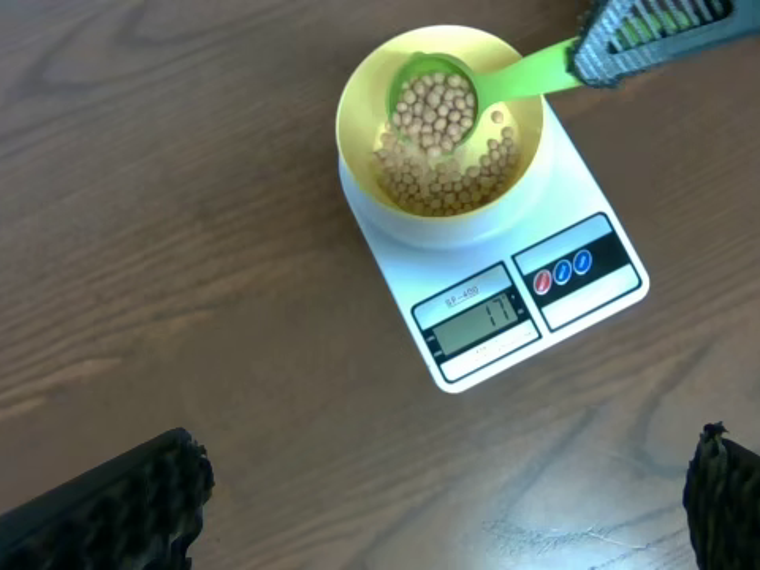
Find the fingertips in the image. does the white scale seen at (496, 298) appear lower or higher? Higher
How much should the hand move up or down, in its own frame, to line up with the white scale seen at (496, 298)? Down: 3.1 inches
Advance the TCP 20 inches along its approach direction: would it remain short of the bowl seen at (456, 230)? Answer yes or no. No
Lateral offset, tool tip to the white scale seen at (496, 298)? Right: 1.1 inches
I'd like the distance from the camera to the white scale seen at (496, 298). 12.9 inches
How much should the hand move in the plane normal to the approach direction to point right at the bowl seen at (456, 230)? Right: 0.1 inches, down: 1.2 inches
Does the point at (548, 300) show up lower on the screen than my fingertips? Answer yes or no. No
